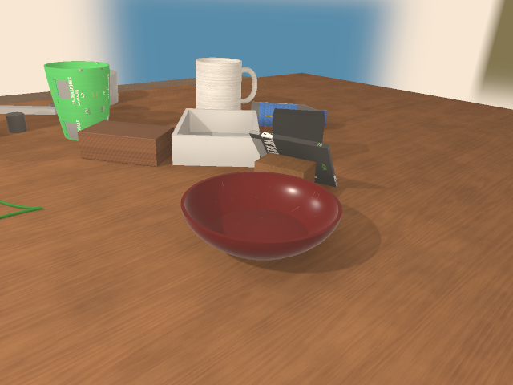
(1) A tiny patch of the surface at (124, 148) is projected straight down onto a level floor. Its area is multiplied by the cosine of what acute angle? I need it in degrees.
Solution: 90°
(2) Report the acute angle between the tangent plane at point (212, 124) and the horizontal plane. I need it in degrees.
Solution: 90°
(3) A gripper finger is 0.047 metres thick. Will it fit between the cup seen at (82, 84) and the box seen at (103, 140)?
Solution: no
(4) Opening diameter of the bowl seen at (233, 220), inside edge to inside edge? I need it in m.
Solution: 0.142 metres
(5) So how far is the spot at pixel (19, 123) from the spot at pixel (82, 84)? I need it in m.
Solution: 0.152 metres
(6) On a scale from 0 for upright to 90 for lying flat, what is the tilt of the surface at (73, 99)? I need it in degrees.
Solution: 7°
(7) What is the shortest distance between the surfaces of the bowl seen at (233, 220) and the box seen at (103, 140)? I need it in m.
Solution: 0.148 metres
